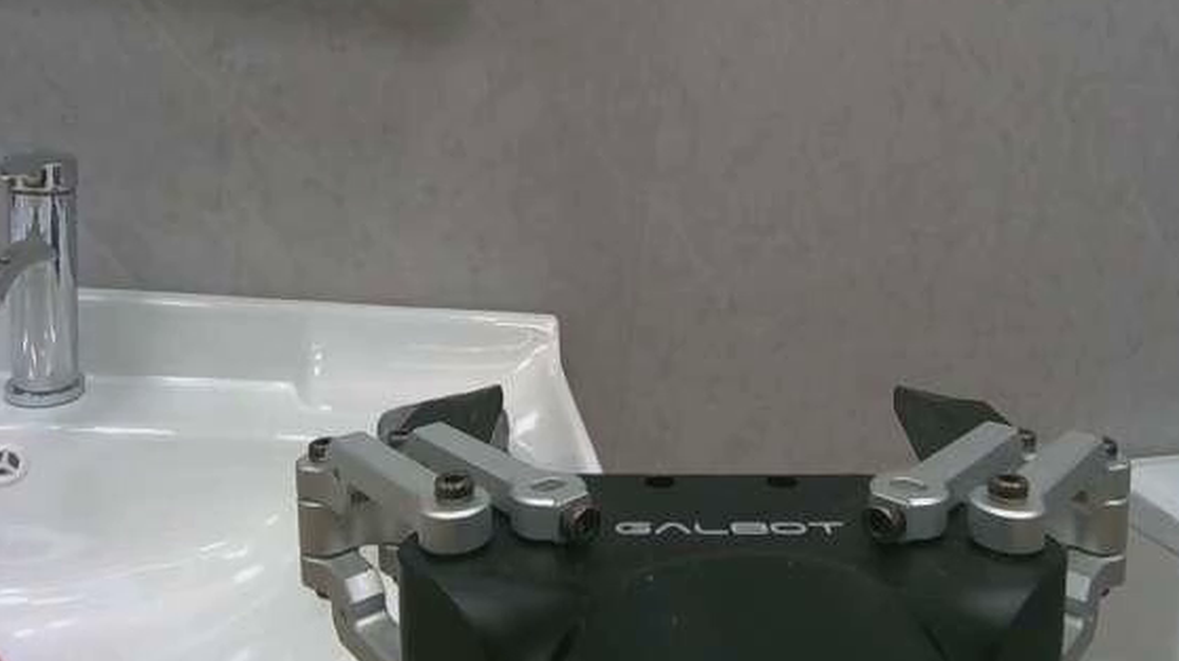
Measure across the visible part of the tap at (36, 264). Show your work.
True span ≈ 19.6 cm
Endpoints: (33, 152), (41, 406)
Apparent span = √((41 - 33)² + (406 - 152)²) = 254 px
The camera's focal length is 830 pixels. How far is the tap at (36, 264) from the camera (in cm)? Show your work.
Distance = focal length · true span / apparent span = 830 · 19.6 / 254 = 64.0 cm
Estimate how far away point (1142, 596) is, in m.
0.918
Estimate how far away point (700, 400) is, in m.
0.871
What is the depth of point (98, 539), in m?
0.593
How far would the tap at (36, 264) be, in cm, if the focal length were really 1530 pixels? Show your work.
Distance = focal length · true span / apparent span = 1530 · 19.6 / 254 = 118.1 cm
